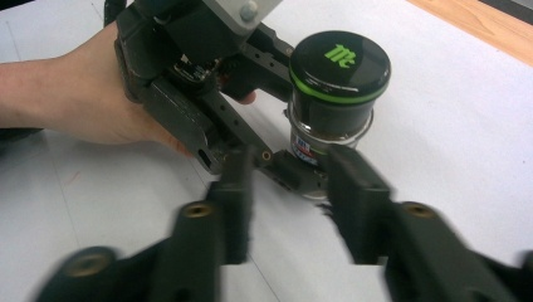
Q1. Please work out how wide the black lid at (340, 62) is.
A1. 0.038 m

